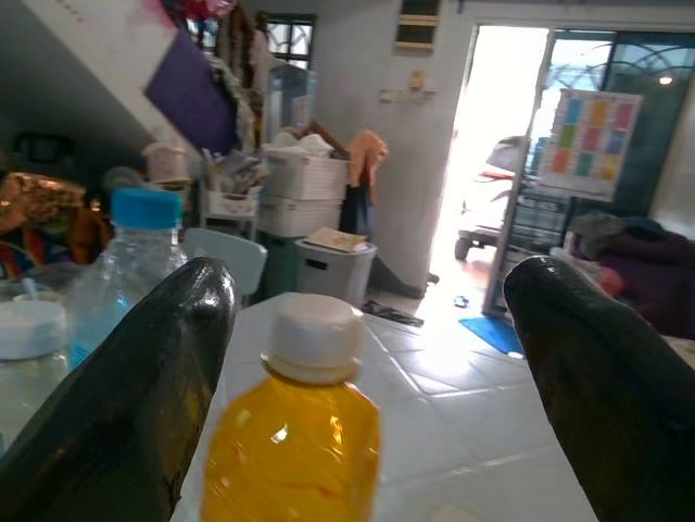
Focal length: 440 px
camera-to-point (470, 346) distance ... 27in
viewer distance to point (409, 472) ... 15in
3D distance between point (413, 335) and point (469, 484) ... 13in
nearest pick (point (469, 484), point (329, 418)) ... point (329, 418)
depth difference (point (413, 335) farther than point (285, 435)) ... 22in
